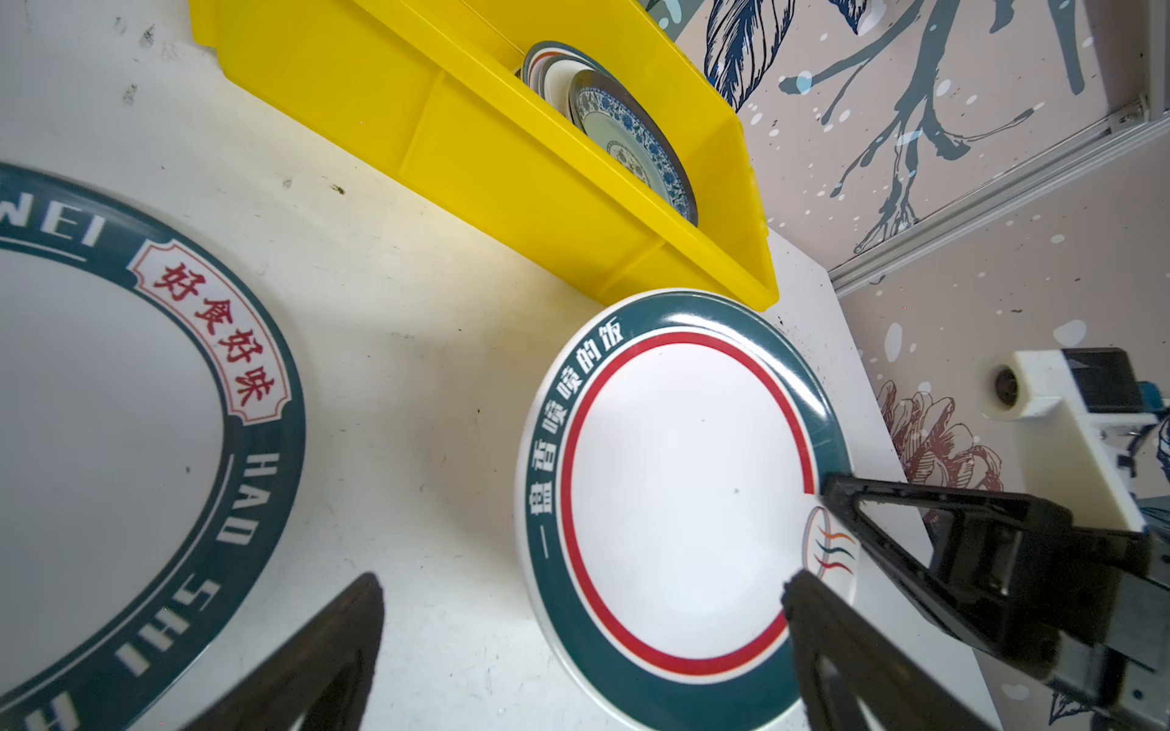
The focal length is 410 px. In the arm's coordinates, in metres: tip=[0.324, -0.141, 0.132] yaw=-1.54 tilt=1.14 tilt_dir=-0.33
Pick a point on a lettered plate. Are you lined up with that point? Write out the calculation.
Lettered plate: at (684, 443)
Spot straight below the gripper: (407, 611)
Error right in the image ≈ 0.094 m
Error up in the image ≈ 0.065 m
Image right, in the arm's axes = (cos(yaw), sin(yaw)) = (cos(-1.54), sin(-1.54)) = (0.031, -1.000)
Image up, in the arm's axes = (-sin(yaw), cos(yaw)) = (1.000, 0.031)
Move = error right × image right + error up × image up = 0.094 × (0.031, -1.000) + 0.065 × (1.000, 0.031) = (0.068, -0.092) m
Target = tip + move = (0.324, -0.141) + (0.068, -0.092) = (0.392, -0.233) m
Distance to move = √(0.068² + (-0.092)²) = 0.114 m
Lined up (within 0.02 m)? 0.114 ≥ 0.02, so no
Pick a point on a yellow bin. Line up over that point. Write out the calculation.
Yellow bin: at (392, 74)
Spot straight below the gripper: (407, 611)
Error right in the image ≈ -0.073 m
Error up in the image ≈ 0.207 m
Image right, in the arm's axes = (cos(yaw), sin(yaw)) = (cos(-1.54), sin(-1.54)) = (0.031, -1.000)
Image up, in the arm's axes = (-sin(yaw), cos(yaw)) = (1.000, 0.031)
Move = error right × image right + error up × image up = -0.073 × (0.031, -1.000) + 0.207 × (1.000, 0.031) = (0.205, 0.079) m
Target = tip + move = (0.324, -0.141) + (0.205, 0.079) = (0.529, -0.062) m
Distance to move = √(0.205² + 0.079²) = 0.220 m
Already lined up (within 0.02 m)? 0.220 ≥ 0.02, so no
